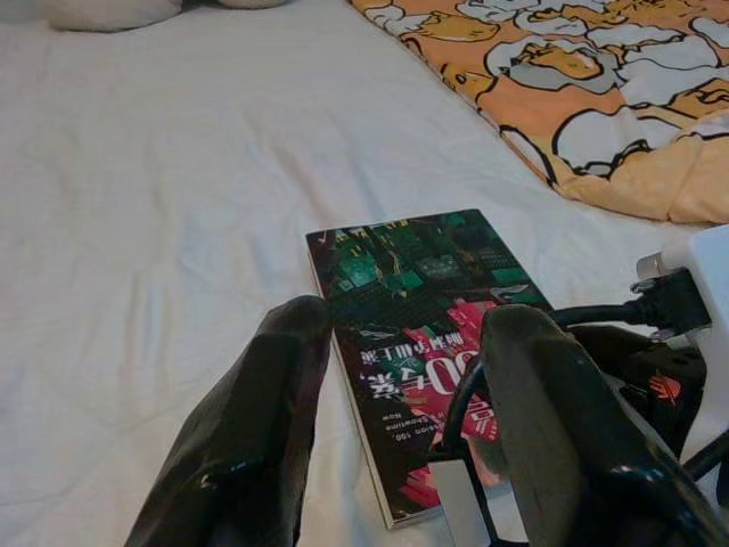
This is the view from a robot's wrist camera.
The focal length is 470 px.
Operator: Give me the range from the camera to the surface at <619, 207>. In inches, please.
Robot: The camera is 15.1 in from the surface at <619, 207>.
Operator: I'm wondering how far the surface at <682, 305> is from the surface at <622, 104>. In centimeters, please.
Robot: Straight line: 43.7 cm.
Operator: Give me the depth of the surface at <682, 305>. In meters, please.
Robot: It's 0.158 m away.
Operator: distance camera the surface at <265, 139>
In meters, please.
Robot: I'd say 0.495 m.
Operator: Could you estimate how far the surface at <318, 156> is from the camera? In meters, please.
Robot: Somewhere near 0.467 m.
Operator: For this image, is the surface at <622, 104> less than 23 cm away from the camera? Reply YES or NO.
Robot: NO
